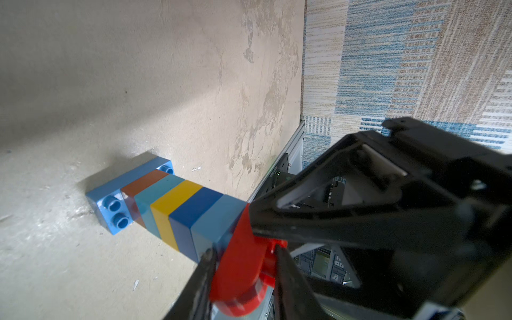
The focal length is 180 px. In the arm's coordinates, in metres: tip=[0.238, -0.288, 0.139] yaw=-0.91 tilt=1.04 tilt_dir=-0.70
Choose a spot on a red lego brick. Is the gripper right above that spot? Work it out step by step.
Red lego brick: pixel (238, 277)
Spot straight below the gripper: (247, 256)
Error right in the picture ≈ -0.014 m
Error up in the picture ≈ 0.003 m
Picture right, in the arm's axes = (cos(yaw), sin(yaw)) = (cos(-0.91), sin(-0.91)) = (0.614, -0.790)
Picture up, in the arm's axes = (-sin(yaw), cos(yaw)) = (0.790, 0.614)
Move = error right × picture right + error up × picture up = -0.014 × (0.614, -0.790) + 0.003 × (0.790, 0.614) = (-0.006, 0.013) m
New position = tip + move = (0.238, -0.288) + (-0.006, 0.013) = (0.232, -0.275) m
Length of the move = √((-0.006)² + 0.013²) = 0.014 m
Lined up (within 0.02 m)? 0.014 < 0.02, so yes
